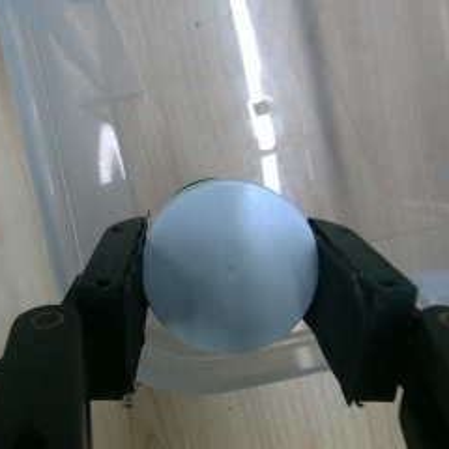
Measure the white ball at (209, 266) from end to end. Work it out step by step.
Real span ≈ 3.7 cm
Edge pixels: (144, 266), (317, 266)
Span in the image = 317 - 144 = 173 px
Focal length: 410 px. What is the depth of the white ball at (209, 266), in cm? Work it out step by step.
Distance = focal length * real span / span in the image = 410 * 3.7 / 173 = 8.8 cm
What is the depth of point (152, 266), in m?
0.088
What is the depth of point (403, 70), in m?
0.187
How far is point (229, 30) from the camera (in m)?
0.186
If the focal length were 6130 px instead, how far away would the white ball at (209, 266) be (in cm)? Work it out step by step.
Distance = focal length * real span / span in the image = 6130 * 3.7 / 173 = 131.1 cm
